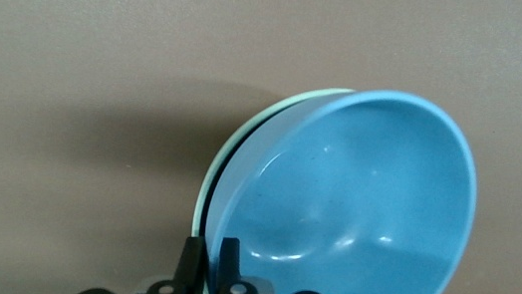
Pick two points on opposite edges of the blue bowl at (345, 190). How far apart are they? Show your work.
Actual size ≈ 12.9 cm
Edge pixels: (209, 173), (469, 231)
Size in pixels = sqrt((469 - 209)^2 + (231 - 173)^2) = 266 px
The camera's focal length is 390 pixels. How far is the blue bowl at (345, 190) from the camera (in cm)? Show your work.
Distance from the camera = focal length * actual size / size in pixels = 390 * 12.9 / 266 = 18.9 cm
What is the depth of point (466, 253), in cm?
27.1
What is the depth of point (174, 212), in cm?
22.9
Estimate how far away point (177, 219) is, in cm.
23.0
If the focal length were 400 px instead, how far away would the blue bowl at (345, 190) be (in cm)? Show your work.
Distance from the camera = focal length * actual size / size in pixels = 400 * 12.9 / 266 = 19.4 cm
